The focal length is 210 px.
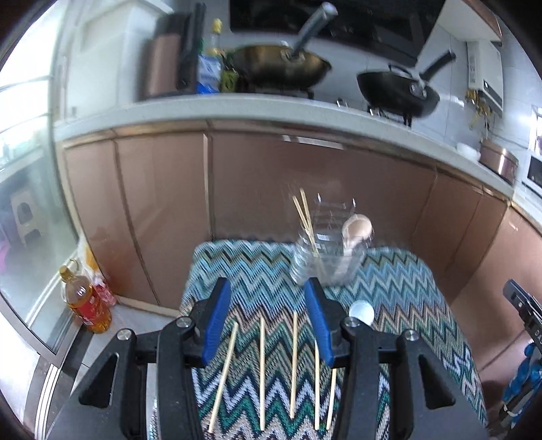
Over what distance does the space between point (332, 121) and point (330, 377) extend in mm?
450

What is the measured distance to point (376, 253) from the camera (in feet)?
1.645

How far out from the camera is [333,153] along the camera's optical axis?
39.7cm

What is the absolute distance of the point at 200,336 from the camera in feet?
0.239

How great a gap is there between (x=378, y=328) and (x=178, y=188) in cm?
52.1

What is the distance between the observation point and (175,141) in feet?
1.272

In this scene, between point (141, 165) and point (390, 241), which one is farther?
point (390, 241)

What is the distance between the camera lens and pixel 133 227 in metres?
0.513

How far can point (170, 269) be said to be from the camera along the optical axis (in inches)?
23.44

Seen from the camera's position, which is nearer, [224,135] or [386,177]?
[224,135]

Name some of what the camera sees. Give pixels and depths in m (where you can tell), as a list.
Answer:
- zigzag-patterned tabletop (400, 294): 0.381 m
- pinkish spoon (356, 228): 0.373 m
- clear holder (327, 250)

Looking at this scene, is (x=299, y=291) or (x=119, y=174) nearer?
(x=299, y=291)

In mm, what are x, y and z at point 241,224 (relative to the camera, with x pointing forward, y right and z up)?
(499, -65, 9)

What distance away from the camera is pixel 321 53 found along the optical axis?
0.675 metres

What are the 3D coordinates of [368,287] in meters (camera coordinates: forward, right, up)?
(0.404, 0.217, -0.131)

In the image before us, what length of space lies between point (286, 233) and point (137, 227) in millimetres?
418

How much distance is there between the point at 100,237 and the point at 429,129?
1.612 m

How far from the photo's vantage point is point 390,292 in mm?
387
